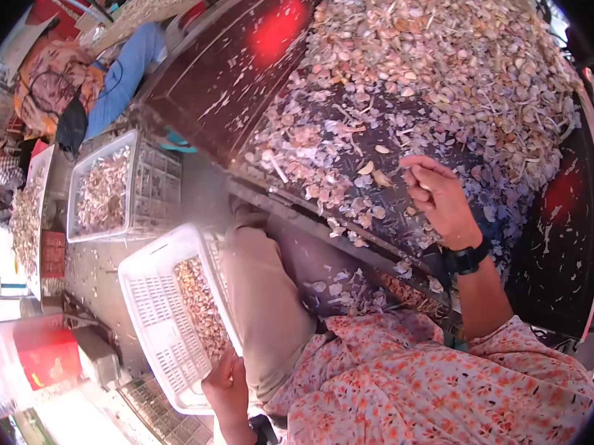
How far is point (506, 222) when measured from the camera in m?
0.327

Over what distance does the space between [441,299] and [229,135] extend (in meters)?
0.483

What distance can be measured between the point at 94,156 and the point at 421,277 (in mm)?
1270

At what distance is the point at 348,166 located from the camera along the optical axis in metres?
0.389

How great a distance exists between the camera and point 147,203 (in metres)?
0.676

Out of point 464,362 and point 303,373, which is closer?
point 464,362

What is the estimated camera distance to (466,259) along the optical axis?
246 mm

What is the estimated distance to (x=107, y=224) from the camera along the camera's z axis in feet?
2.061

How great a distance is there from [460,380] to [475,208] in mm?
329

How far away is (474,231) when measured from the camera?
0.769 ft

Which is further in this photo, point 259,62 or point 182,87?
point 259,62

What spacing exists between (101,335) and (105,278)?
0.401 m

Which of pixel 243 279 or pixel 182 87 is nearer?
pixel 182 87

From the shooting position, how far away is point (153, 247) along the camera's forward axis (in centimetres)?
57.4

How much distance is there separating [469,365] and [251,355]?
13.51 inches

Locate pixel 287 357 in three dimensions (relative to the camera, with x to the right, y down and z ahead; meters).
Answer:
(-0.016, 0.234, 0.345)

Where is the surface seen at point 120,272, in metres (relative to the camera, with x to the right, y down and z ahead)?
(-0.572, 0.155, 0.564)

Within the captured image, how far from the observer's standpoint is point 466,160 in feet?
1.185

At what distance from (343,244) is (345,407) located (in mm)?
258

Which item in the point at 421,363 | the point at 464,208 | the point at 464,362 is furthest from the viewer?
the point at 464,208

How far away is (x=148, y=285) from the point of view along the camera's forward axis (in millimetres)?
658

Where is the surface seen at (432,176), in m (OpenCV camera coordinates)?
(0.175, -0.062, 0.254)

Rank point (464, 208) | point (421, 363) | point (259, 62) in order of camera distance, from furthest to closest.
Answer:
point (259, 62), point (464, 208), point (421, 363)
